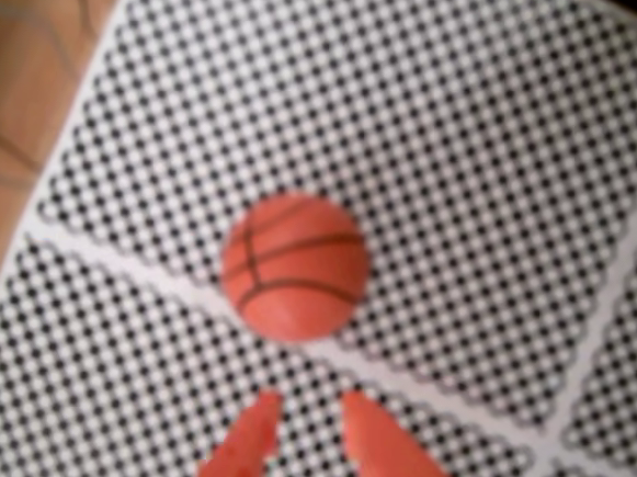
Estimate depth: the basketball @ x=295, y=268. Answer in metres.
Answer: about 0.124 m
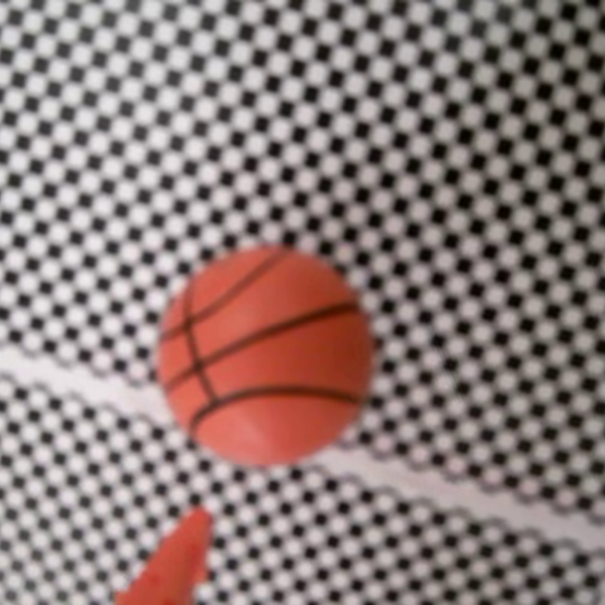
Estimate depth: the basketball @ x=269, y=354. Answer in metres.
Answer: about 0.093 m
